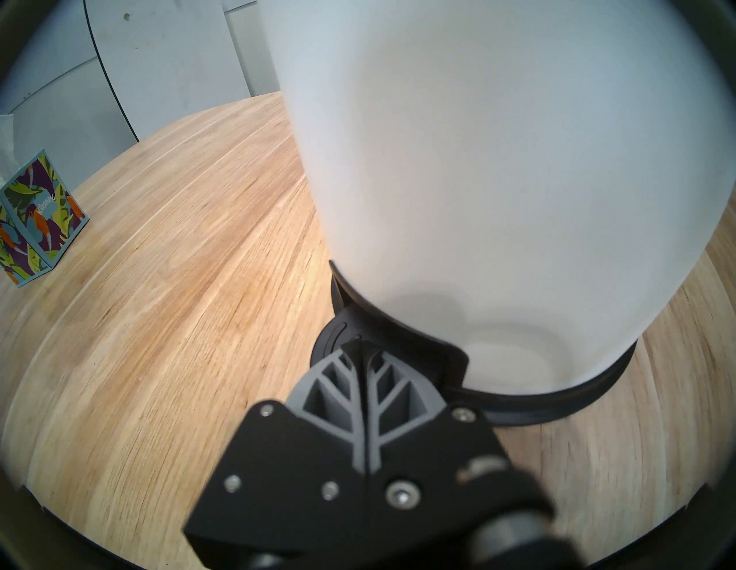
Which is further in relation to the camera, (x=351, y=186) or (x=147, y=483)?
(x=147, y=483)

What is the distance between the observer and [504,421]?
104 millimetres

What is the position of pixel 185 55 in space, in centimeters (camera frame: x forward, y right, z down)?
(162.4, -126.7, -158.3)

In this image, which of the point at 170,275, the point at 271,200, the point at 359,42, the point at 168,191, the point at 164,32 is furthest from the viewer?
the point at 164,32

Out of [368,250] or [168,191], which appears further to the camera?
[168,191]

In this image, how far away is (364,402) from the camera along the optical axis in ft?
0.27

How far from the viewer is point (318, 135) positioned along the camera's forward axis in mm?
72

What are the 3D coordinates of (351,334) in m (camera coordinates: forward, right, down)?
(0.123, -0.006, 0.024)

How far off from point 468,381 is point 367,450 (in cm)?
5.2

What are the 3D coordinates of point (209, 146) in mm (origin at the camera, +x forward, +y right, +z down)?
(448, -266, -228)

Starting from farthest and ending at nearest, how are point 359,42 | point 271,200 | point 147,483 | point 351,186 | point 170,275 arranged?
1. point 271,200
2. point 170,275
3. point 147,483
4. point 351,186
5. point 359,42

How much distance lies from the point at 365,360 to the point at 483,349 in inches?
1.56

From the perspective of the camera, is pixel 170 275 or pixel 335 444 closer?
pixel 335 444

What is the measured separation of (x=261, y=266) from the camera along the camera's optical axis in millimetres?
204

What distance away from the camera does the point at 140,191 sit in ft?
1.22

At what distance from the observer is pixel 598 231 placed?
0.04 m

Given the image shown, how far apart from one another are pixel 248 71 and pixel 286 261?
2988mm

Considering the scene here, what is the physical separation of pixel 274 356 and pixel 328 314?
3.8 cm

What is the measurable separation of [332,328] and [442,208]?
0.09m

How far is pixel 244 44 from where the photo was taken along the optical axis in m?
2.11

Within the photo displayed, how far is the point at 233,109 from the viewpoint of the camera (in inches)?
25.49

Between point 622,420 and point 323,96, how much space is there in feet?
0.55

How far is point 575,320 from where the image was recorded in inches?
2.63
